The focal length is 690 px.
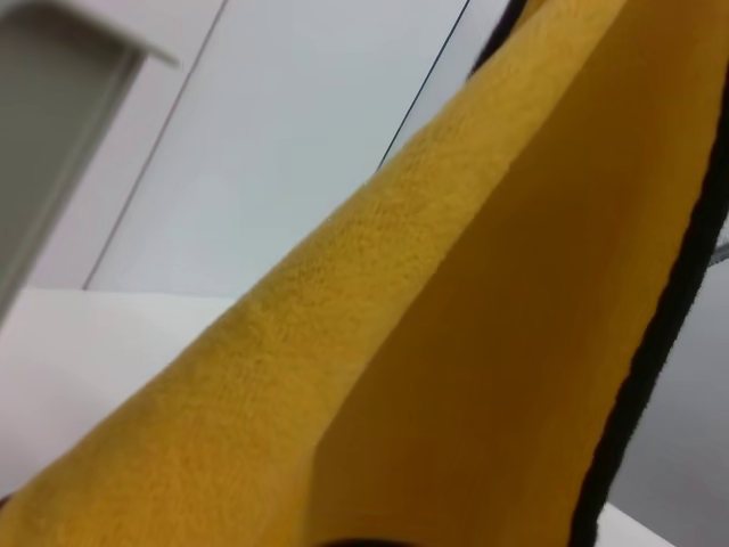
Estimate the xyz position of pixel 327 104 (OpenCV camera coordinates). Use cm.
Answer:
(-3.0, -17.8, 71.7)

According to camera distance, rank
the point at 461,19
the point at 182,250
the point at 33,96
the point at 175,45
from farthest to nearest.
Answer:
the point at 461,19 → the point at 182,250 → the point at 175,45 → the point at 33,96

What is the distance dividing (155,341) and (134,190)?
4.86 inches

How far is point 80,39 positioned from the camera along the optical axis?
15.0 cm

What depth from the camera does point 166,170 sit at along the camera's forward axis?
58.2cm

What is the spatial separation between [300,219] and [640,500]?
75.5 cm

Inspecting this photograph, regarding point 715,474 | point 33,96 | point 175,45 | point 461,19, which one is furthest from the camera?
point 715,474

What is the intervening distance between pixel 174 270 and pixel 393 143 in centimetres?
34.2

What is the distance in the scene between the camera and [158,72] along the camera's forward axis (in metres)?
0.525

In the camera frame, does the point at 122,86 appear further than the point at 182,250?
No

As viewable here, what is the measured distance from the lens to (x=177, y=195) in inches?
23.90

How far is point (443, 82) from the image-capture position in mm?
861

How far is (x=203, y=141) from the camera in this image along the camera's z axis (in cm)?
59.8

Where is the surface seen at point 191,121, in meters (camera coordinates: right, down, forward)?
(-0.137, -0.129, 0.577)

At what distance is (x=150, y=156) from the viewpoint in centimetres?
56.2

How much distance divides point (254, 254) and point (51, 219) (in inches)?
23.02

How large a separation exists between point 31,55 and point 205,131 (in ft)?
1.524

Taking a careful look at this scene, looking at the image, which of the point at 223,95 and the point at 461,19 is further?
the point at 461,19

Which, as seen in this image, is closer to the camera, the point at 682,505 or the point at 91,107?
the point at 91,107

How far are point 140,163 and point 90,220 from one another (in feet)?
0.195

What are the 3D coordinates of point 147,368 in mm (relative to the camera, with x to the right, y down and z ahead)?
(-150, 66, 500)

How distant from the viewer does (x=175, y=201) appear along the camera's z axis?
1.999 feet

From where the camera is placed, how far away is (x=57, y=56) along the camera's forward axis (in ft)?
0.483
